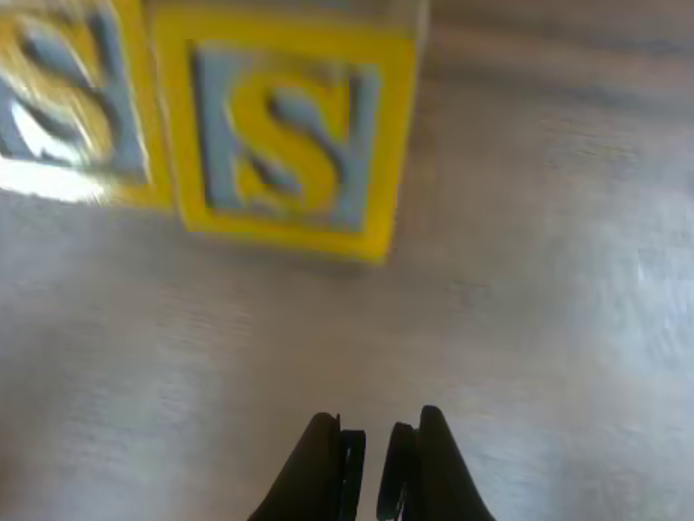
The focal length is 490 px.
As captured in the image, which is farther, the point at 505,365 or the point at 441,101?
the point at 505,365

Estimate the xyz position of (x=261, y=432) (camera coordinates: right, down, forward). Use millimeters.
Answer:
(-28, 56, 159)

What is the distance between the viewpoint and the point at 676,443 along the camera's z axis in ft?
0.42

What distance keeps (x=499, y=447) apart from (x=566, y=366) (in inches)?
1.56

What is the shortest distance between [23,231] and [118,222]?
0.092ft

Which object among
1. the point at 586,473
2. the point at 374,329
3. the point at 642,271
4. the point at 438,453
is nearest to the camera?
the point at 438,453

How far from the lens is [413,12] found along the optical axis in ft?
0.25

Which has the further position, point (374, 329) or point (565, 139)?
point (374, 329)

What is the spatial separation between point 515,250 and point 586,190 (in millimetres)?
18

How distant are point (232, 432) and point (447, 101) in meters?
0.13

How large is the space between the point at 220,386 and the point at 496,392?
0.08 meters

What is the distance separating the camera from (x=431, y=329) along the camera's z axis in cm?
11.7

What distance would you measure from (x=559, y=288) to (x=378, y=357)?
0.157 feet

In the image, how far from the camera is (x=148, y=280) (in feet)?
0.41

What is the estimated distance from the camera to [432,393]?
0.13 m

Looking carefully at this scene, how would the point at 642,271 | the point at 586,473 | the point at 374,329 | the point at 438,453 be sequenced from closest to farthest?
the point at 438,453
the point at 642,271
the point at 374,329
the point at 586,473

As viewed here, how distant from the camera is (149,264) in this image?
0.393ft

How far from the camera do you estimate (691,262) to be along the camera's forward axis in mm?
95

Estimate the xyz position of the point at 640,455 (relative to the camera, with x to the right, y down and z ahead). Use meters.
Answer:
(0.081, 0.054, 0.134)

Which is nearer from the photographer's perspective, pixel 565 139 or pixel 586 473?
pixel 565 139

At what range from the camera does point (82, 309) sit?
135mm

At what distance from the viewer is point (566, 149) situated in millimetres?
85

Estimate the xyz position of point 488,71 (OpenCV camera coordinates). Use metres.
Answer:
(0.023, -0.031, 0.079)
